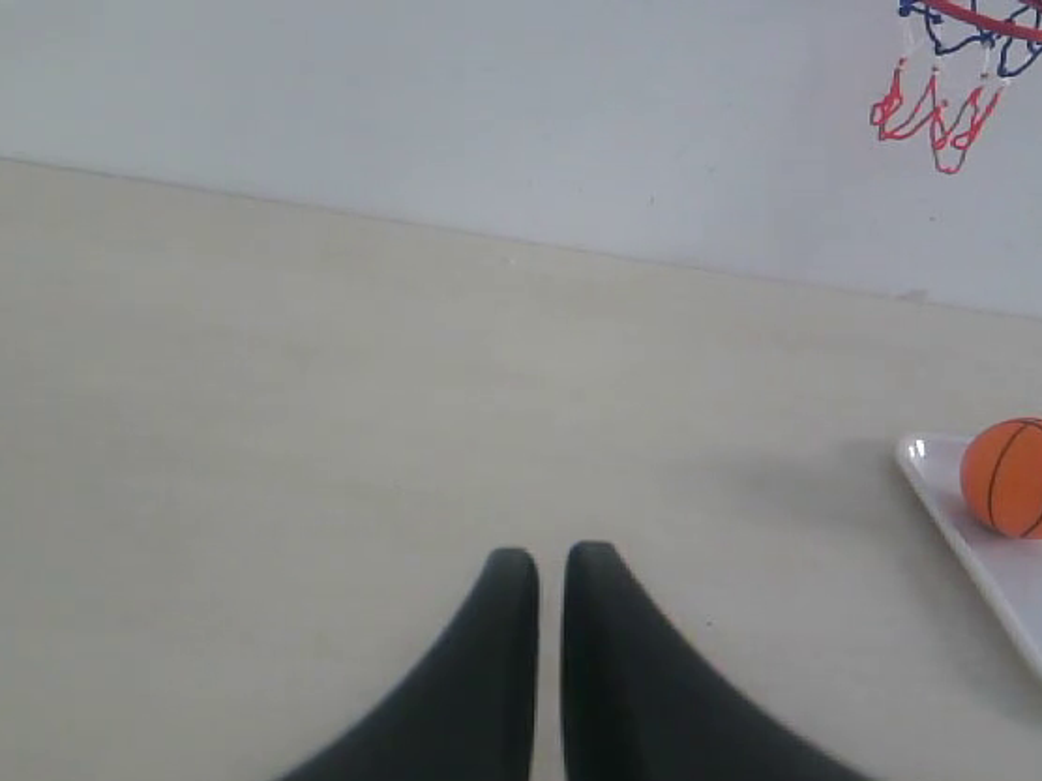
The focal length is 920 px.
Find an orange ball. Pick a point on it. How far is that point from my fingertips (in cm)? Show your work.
Where the fingertips would meet: at (564, 653), depth ≈ 12.0 cm
Orange ball: at (1026, 478), depth ≈ 44.8 cm
Ahead = object depth − fingertip depth = 44.8 − 12.0 = 32.8 cm
Right of the fingertips ≈ 22.7 cm
Down from the fingertips ≈ 0.2 cm
Total distance = √(ahead² + right² + down²) = √(32.8² + 22.7² + 0.2²) = 39.9 cm
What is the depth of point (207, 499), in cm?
40.2
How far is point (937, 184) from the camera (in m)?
0.683
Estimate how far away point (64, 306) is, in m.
0.509
